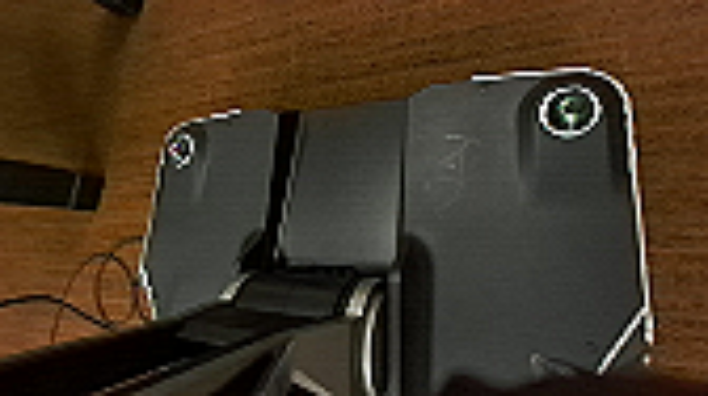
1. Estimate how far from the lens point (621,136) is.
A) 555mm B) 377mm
B)
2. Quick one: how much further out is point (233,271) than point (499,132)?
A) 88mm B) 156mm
A)
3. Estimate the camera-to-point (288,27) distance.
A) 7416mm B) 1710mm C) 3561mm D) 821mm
D)
